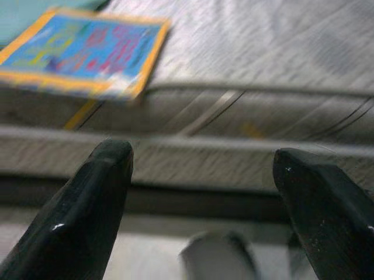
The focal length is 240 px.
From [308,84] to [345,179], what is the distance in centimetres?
22.7

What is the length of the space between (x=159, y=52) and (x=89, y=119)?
12.0 cm

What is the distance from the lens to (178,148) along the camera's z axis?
30.2cm

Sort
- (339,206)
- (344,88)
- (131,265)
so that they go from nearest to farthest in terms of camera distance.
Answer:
(339,206) < (344,88) < (131,265)

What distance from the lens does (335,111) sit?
0.257 meters

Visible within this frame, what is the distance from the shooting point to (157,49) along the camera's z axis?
0.947 feet

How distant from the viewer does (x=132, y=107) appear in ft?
0.867

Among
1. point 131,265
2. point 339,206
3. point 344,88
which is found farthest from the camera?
point 131,265

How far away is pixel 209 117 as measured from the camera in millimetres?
271

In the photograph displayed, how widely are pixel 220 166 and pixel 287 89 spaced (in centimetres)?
13.5

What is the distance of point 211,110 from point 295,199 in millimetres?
193

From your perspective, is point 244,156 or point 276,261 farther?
point 276,261

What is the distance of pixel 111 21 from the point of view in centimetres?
32.9

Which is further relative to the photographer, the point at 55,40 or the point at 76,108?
the point at 55,40

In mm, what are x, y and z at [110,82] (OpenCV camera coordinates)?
(-83, -63, 249)

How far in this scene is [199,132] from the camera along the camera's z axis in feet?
0.929

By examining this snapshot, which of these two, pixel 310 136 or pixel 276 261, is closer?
pixel 310 136

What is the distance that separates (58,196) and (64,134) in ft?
0.867

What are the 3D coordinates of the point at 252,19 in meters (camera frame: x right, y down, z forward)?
(0.092, -0.176, 0.340)

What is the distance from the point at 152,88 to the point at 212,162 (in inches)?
5.19

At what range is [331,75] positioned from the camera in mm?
269

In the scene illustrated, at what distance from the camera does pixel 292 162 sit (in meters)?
0.085

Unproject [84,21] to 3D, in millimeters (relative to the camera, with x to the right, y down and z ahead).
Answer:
(-146, -167, 326)
